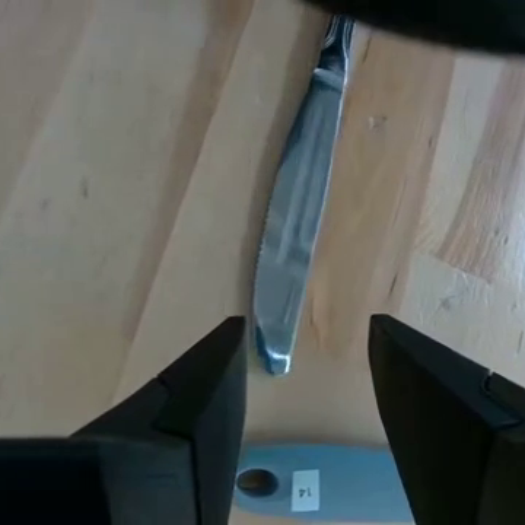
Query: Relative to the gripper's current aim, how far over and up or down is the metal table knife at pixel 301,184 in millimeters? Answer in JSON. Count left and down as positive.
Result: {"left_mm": 1, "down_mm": -22}
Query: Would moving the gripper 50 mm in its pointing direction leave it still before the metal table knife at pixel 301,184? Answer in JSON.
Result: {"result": true}
